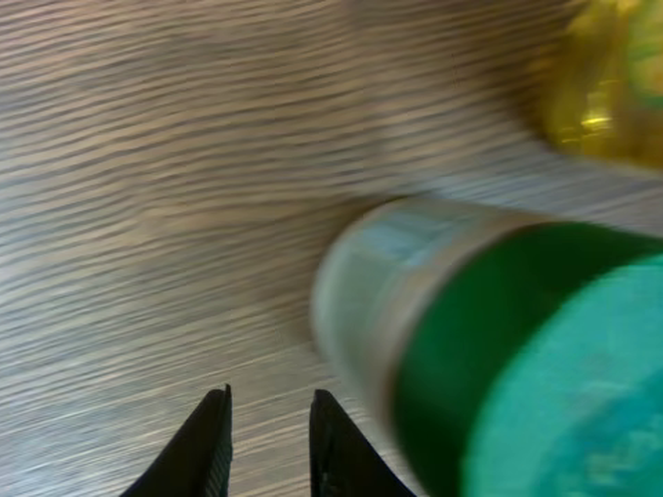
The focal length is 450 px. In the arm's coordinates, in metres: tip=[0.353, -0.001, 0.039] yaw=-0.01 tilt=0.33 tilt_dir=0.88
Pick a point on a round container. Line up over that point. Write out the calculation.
Round container: at (515, 325)
Going straight down, the gripper lands at: (237, 329)
Offset right in the picture ≈ 0.035 m
Offset up in the picture ≈ 0.026 m
Picture right, in the arm's axes = (cos(yaw), sin(yaw)) = (cos(-0.01), sin(-0.01)) = (1.000, -0.010)
Picture up, in the arm's axes = (-sin(yaw), cos(yaw)) = (0.010, 1.000)
Move = offset right × picture right + offset up × picture up = 0.035 × (1.000, -0.010) + 0.026 × (0.010, 1.000) = (0.035, 0.026) m
Goal = tip + move = (0.353, -0.001) + (0.035, 0.026) = (0.388, 0.025) m
Length of the move = √(0.035² + 0.026²) = 0.044 m
Already lined up (within 0.02 m)? 0.044 ≥ 0.02, so no
